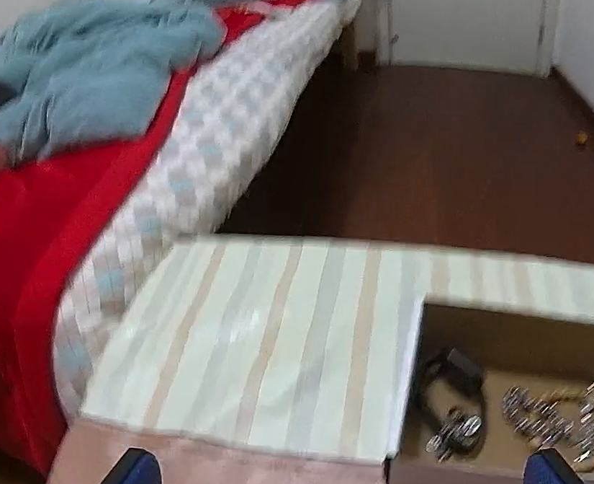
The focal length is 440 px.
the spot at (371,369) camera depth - 13.1 in
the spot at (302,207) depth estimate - 50.1 in
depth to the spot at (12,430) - 17.6 in
